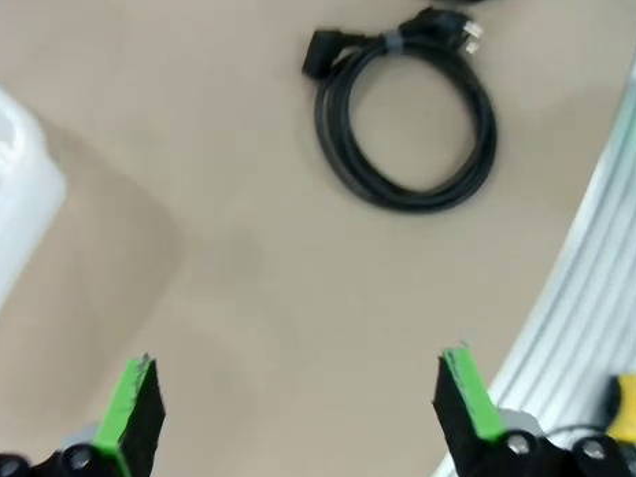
Question: Check whether the distance from the camera to point (x=28, y=407) exceeds 80 centimetres. (yes/no)
Answer: no

Question: Does point (x=525, y=436) sit beyond the 12 centimetres mark from the camera? (yes/no)
Answer: no

Question: Q: distance between point (x=298, y=89) and point (x=459, y=96)? [centimeters] Leave out the unit.
Answer: 14.1

Question: Is point (x=193, y=76) in excess of 20 centimetres from the lens? (yes/no)
Answer: yes

Question: point (x=314, y=372) further than 50 centimetres from cam
(yes/no)
Answer: no

Question: What depth does the camera see point (x=533, y=119) at? [centimeters] Leave out the unit.
Answer: 41.5

